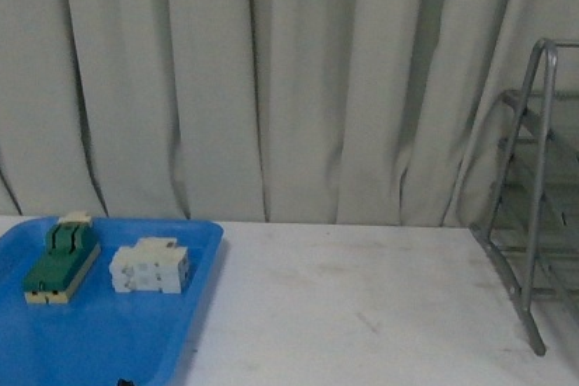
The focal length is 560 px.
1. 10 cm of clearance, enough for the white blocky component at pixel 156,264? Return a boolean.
true
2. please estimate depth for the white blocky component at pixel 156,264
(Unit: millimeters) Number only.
597
